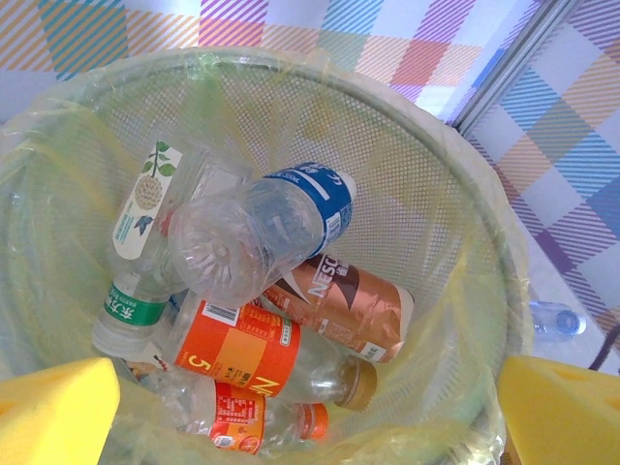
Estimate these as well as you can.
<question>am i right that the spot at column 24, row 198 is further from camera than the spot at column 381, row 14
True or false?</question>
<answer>false</answer>
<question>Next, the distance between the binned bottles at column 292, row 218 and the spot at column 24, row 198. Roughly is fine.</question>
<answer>13 centimetres</answer>
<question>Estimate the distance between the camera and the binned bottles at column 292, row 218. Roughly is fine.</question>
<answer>23 centimetres</answer>
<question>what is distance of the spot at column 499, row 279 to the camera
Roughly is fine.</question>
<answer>21 centimetres</answer>
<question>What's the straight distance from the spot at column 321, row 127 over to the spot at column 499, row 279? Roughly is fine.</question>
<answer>17 centimetres</answer>
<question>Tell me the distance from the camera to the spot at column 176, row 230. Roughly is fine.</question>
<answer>22 centimetres</answer>
